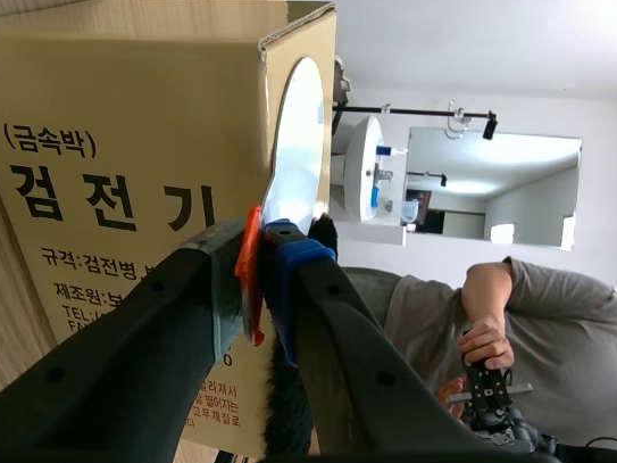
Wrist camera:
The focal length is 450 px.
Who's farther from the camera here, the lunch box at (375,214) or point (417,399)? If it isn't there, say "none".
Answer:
none
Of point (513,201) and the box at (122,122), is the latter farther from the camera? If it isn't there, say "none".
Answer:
No
